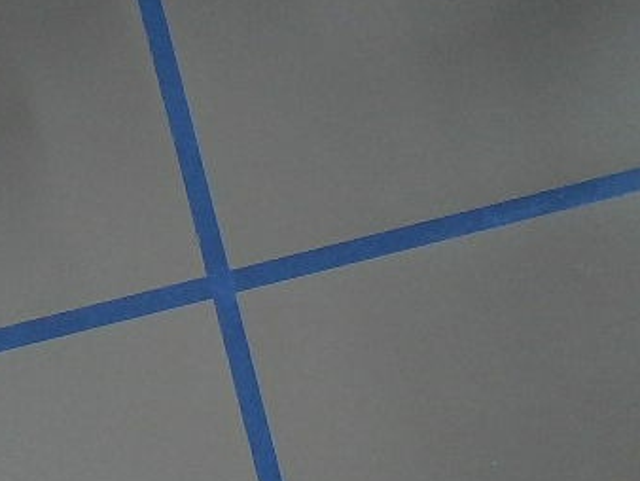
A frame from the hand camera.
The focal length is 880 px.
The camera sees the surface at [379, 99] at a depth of 40.2 cm.
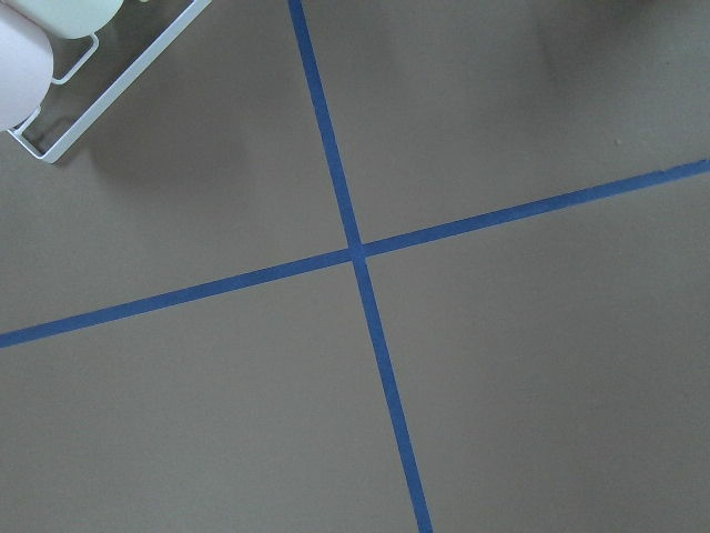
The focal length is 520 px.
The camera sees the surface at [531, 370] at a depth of 38.7 cm.
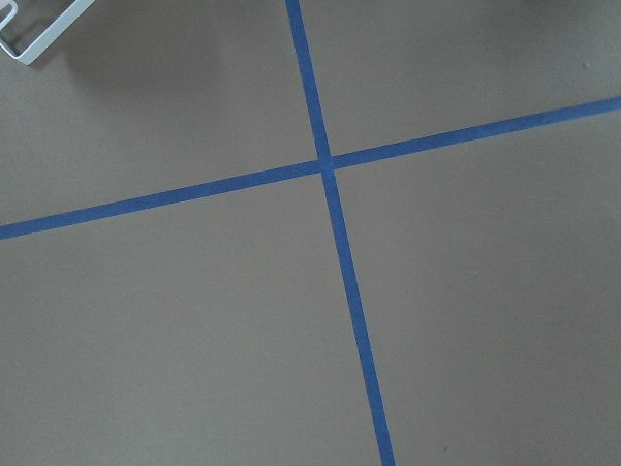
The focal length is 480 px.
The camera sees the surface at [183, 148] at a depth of 37.0 cm.
